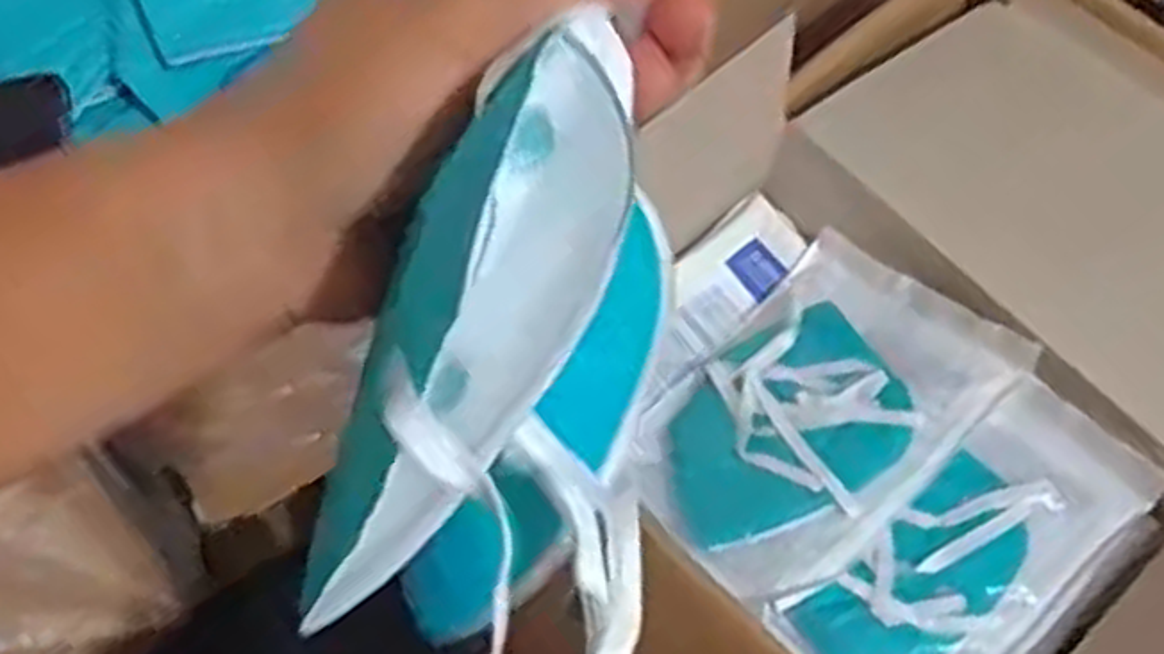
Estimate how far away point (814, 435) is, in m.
0.564
